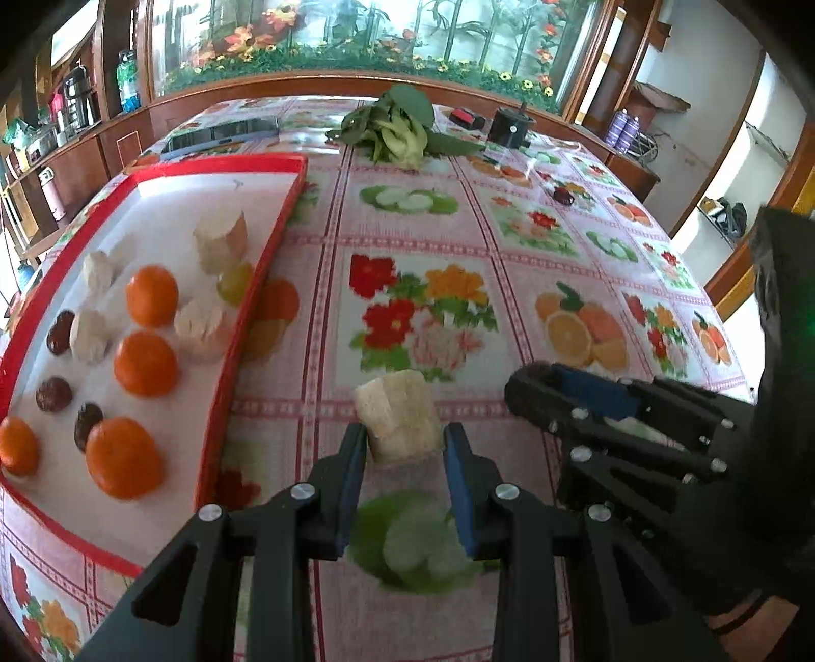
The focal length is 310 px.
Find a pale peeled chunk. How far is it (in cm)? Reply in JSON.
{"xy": [395, 405], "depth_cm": 11.4}
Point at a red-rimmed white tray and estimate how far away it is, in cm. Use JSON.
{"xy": [145, 235], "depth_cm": 17.6}
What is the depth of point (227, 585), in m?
0.05
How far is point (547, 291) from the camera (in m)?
0.21
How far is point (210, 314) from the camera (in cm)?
12.9
